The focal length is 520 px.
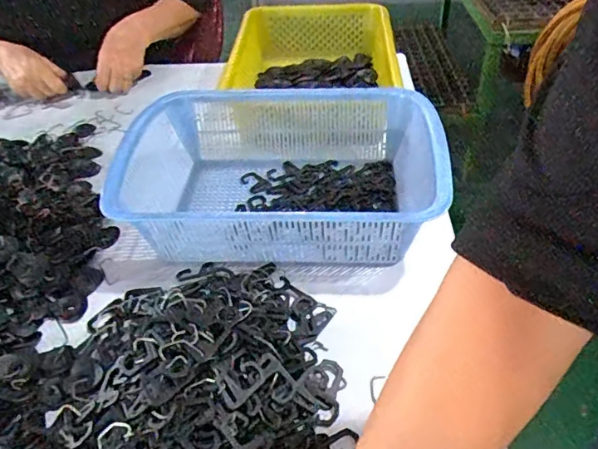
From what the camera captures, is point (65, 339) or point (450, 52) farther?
point (450, 52)

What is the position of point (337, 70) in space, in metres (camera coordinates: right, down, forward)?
(0.069, -0.276, 0.924)

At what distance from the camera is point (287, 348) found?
0.476 m

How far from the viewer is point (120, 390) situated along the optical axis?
0.449 meters

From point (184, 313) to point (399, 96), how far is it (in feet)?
1.301

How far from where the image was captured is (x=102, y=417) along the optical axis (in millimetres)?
434

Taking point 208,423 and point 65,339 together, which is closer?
point 208,423

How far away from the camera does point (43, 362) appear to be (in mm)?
491

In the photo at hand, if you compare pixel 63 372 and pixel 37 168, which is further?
pixel 37 168

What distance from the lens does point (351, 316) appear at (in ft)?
1.748

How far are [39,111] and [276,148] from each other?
42.7cm

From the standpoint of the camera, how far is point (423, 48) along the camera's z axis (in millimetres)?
1957

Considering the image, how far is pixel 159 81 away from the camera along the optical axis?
0.951 m

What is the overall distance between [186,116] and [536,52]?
1042mm

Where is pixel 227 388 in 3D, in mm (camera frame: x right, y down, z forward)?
(-57, 132, 417)

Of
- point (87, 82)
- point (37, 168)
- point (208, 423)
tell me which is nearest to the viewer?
point (208, 423)

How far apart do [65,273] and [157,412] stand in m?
0.235

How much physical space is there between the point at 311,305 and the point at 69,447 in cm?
24.6

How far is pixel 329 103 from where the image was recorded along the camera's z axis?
698mm

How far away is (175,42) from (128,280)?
27.62 inches

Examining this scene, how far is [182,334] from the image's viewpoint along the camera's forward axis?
456 millimetres

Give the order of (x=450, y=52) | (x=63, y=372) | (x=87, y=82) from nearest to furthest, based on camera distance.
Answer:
(x=63, y=372) < (x=87, y=82) < (x=450, y=52)

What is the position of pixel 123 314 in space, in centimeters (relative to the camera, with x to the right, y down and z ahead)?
(-17.9, 9.2, 53.5)
